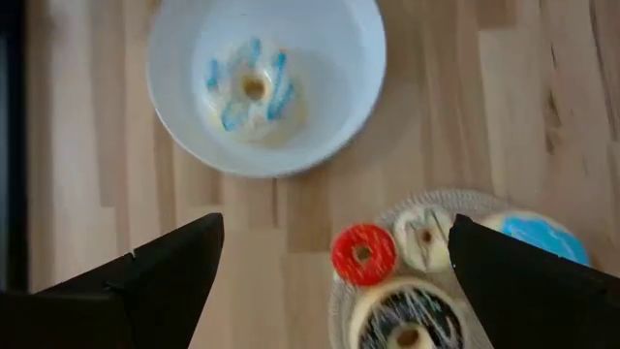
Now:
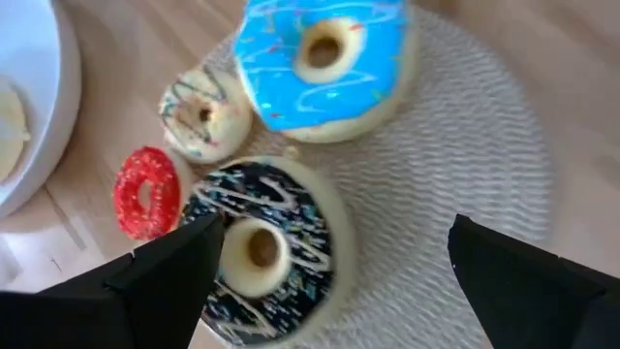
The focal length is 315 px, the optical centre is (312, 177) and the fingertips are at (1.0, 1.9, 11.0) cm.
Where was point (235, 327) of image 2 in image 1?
out of view
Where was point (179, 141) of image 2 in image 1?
[408, 248]
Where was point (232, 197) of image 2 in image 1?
[425, 314]
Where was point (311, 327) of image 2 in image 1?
out of view
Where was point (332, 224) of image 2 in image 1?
out of view
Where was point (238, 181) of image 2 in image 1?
[435, 310]
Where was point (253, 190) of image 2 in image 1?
[438, 320]
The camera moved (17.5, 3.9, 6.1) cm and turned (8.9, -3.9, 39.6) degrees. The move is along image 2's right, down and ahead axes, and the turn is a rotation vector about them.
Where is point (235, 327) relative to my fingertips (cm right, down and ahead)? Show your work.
Same point in image 1: out of view, so can't triangulate
Depth by eye ≈ 12.5 cm
Right of the camera = (x − centre x) × depth ÷ focal length = (235 − 312) × 12.5 ÷ 315 = -3.1 cm
Down from the camera = (y − centre y) × depth ÷ focal length = (327 − 177) × 12.5 ÷ 315 = 6.0 cm
Offset = (right, down, depth) − fingertips = (-3.1, 6.0, 12.5) − (1.0, 1.9, 11.0) = (-4.1, 4.1, 1.5) cm
Between the fingers? no
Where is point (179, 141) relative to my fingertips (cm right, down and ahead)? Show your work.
Same point in image 1: (408, 248)
Lens distortion: small
With the camera's turn undone = (408, 248) rotated by (-8.9, 3.9, -39.6) degrees = (475, 209)
Disparity in x = 475 − 179 = 296 px
Pixels from centre = 475 − 312 = 163 px
Depth = (focal length × move right − pixels from centre × move ahead) ÷ disparity = (315 × 17.5 − 163 × 6.1) ÷ 296 = (5512.5 − 994.3) ÷ 296 = 4518.2 ÷ 296 = 15.3 cm
Right of the camera = (x − centre x) × depth ÷ focal length = (179 − 312) × 15.3 ÷ 315 = -6.5 cm
Down from the camera = (y − centre y) × depth ÷ focal length = (141 − 177) × 15.3 ÷ 315 = -1.7 cm
Offset = (right, down, depth) − fingertips = (-6.5, -1.7, 15.3) − (1.0, 1.9, 11.0) = (-7.5, -3.6, 4.3) cm
Between the fingers? no
